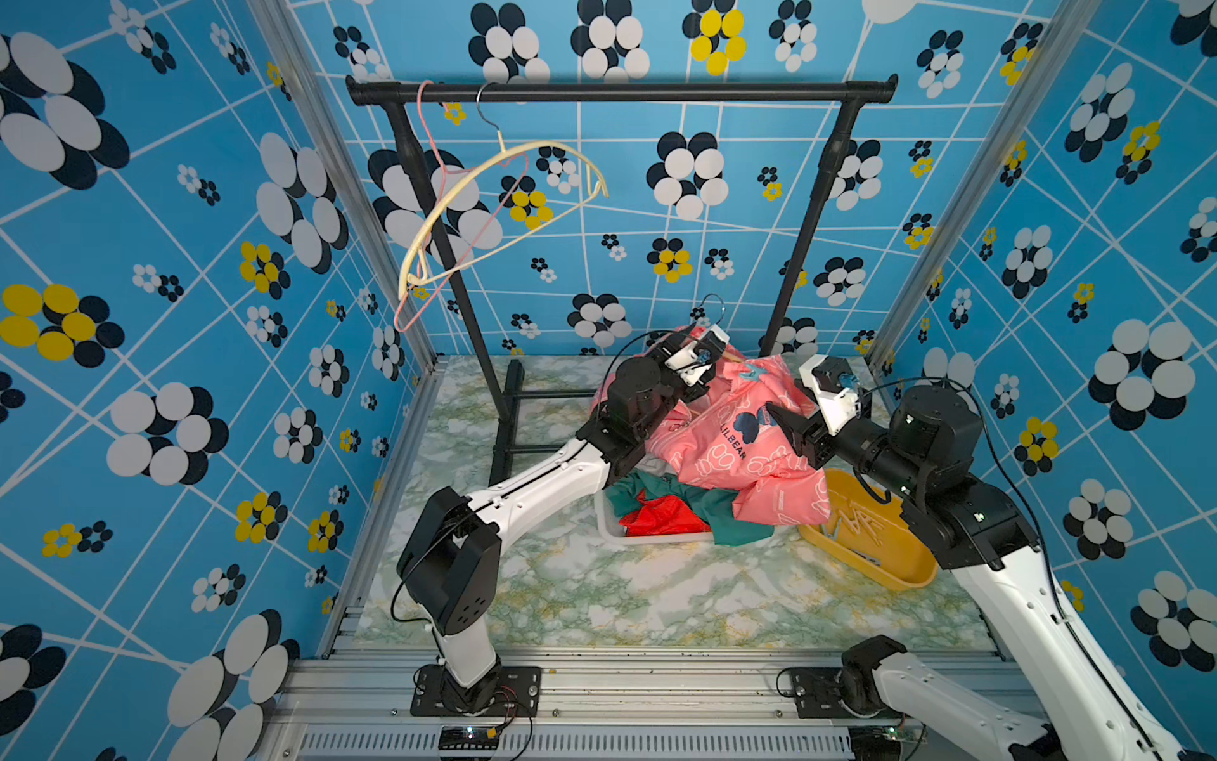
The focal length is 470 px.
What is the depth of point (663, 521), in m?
0.843
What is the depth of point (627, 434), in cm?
63.2
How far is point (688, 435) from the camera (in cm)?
77.6
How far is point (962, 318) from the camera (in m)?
0.954
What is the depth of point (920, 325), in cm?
108.5
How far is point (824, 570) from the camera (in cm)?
87.8
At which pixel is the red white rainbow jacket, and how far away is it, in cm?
(664, 515), 84.3 cm
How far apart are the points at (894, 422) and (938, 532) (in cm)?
11.3
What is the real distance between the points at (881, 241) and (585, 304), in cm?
67.6
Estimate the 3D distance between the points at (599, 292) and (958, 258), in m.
0.765
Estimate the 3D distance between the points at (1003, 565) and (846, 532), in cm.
51.9
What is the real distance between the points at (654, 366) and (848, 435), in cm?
24.4
